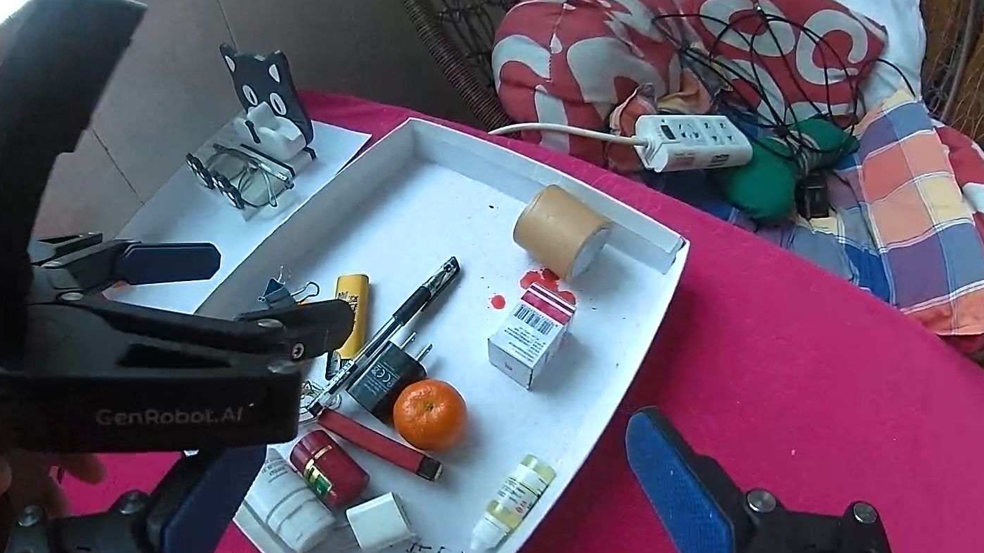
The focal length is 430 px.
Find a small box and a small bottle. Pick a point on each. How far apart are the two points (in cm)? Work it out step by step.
Small box: pixel (533, 329), depth ≈ 24.3 cm
Small bottle: pixel (529, 481), depth ≈ 21.1 cm
Offset across the image ≈ 8.0 cm
Depth offset = 24.3 − 21.1 = 3.2 cm
Total distance = √(offset across the image² + depth offset²) = √(8.0² + 3.2²) = 8.6 cm
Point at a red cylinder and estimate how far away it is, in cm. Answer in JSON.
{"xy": [319, 458], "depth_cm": 21.8}
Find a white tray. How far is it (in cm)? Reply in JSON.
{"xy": [432, 193], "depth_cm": 35.6}
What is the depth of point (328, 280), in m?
0.317
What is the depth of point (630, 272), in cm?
29.4
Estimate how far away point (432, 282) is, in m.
0.295
